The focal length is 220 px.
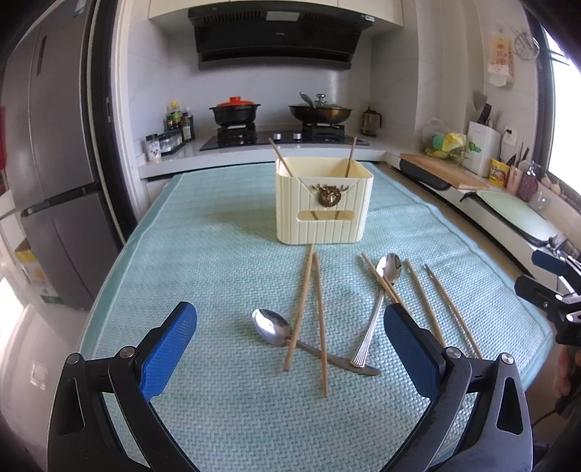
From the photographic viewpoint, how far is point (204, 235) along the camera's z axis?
42.6 cm

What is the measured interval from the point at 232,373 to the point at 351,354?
135mm

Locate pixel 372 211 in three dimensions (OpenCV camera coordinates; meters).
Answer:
(0.199, -0.070, 0.507)

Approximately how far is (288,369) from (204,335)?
0.366 feet

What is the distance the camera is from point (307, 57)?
3.196ft

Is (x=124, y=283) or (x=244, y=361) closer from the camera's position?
(x=244, y=361)

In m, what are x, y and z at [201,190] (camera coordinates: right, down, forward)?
(-0.260, -0.150, 0.625)

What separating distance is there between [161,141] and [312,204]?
817mm

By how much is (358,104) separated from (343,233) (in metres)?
1.296

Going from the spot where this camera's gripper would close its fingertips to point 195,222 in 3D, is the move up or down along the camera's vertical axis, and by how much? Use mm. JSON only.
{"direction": "up", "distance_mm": 75}

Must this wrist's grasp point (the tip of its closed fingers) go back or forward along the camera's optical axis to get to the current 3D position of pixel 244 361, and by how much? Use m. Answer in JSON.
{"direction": "forward", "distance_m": 0.091}

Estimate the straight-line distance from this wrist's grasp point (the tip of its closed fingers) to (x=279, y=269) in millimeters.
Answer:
221

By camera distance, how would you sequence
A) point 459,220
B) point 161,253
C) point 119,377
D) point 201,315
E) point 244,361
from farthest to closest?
1. point 459,220
2. point 161,253
3. point 201,315
4. point 244,361
5. point 119,377

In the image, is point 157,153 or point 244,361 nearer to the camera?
point 244,361

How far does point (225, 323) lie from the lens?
266 millimetres

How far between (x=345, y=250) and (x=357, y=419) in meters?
0.277

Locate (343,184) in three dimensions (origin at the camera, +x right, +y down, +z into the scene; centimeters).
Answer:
(8.6, -8.9, 33.9)

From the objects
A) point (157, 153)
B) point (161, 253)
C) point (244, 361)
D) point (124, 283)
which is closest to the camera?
point (244, 361)

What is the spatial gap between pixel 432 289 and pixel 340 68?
1427mm

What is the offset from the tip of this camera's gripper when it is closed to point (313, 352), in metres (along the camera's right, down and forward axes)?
(0.028, 0.092, 0.101)

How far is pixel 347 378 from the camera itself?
201 mm

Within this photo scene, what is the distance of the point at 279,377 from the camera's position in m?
0.207

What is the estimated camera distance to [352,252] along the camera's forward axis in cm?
37.7

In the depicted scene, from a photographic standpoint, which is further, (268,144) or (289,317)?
(268,144)

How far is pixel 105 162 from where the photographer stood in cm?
60.8

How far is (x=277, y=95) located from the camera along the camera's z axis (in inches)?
45.62

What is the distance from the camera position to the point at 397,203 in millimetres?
566
